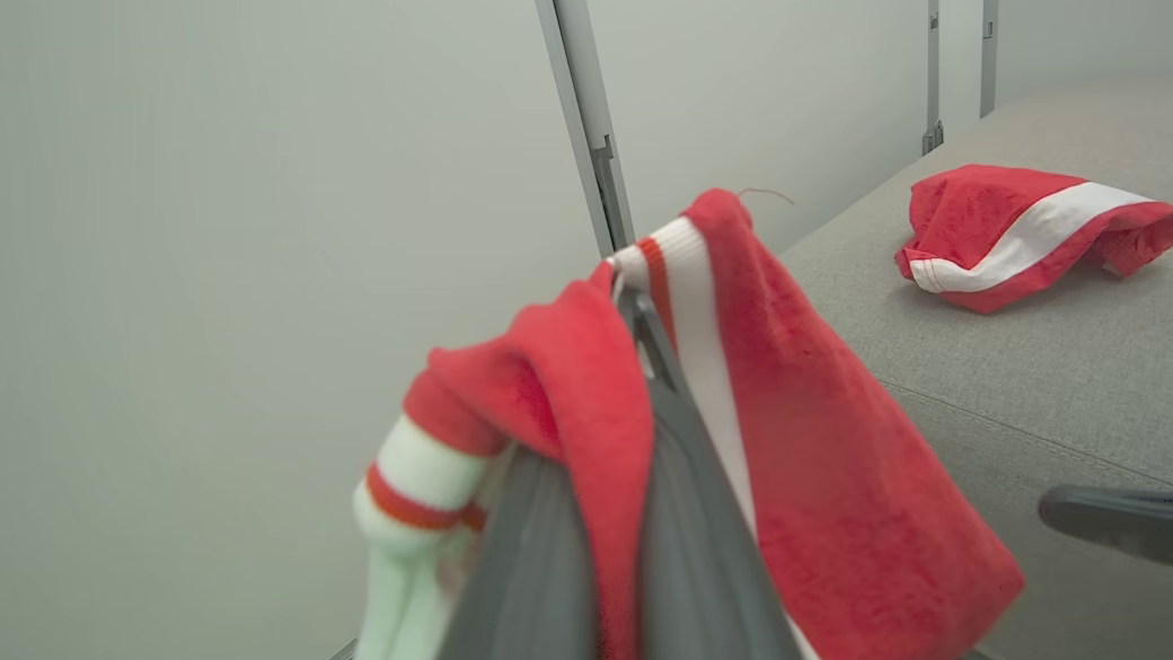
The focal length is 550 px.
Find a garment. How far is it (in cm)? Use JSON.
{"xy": [1010, 222], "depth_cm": 44.0}
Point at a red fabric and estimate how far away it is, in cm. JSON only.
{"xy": [889, 564], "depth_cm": 11.8}
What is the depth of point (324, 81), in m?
0.518
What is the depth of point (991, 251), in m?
0.447
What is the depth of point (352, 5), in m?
0.522
